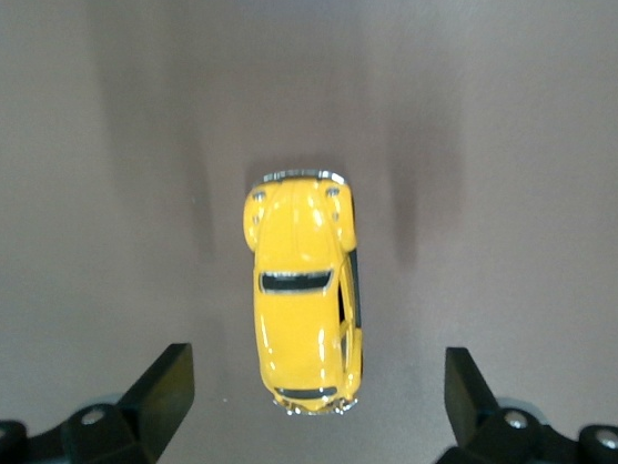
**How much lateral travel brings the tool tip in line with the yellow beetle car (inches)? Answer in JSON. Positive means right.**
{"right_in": -0.4}

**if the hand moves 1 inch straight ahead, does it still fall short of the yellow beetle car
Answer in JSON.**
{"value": false}

